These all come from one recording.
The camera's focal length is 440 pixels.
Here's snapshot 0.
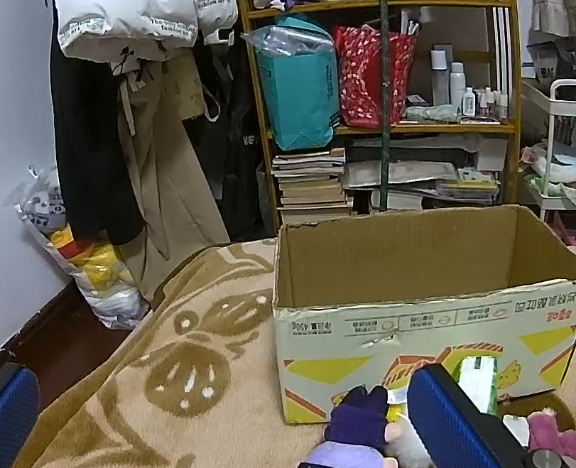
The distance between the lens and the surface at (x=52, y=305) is 1.159 m.
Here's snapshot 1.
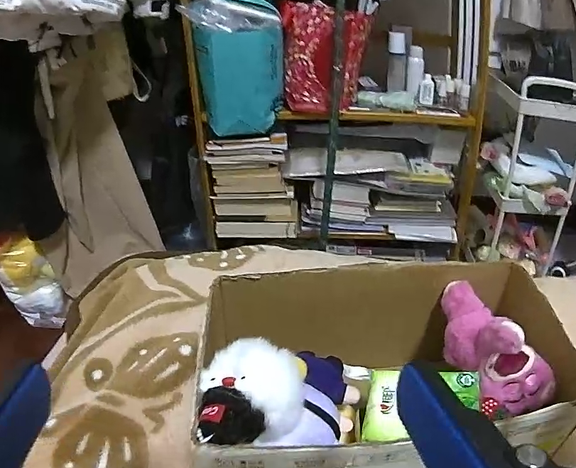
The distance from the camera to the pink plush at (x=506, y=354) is 0.250 m.
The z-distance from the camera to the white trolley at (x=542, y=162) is 0.933 m.
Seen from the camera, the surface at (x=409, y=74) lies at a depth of 1.026 m.
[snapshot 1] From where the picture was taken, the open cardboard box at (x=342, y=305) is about 0.330 m away.
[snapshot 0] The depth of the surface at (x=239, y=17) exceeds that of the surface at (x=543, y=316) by 0.720 m.
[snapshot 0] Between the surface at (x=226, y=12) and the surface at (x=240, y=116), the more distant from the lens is the surface at (x=240, y=116).
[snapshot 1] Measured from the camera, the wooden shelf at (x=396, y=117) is 0.987 m away.
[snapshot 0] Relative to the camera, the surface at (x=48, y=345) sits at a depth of 1.121 m.
